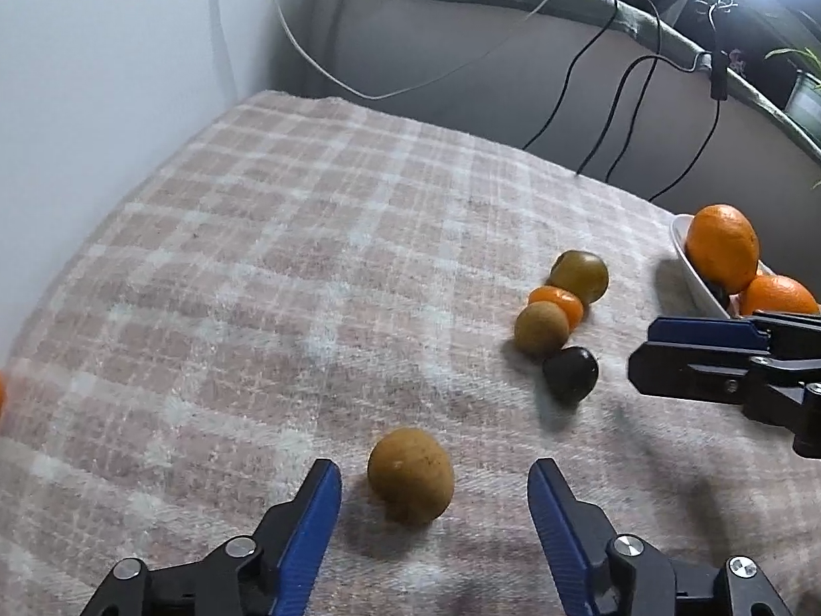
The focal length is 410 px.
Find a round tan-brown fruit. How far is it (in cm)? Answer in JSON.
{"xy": [409, 476], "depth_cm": 11.7}
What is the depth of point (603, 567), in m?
0.070
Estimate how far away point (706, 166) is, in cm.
43.1
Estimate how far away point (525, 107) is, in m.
0.424
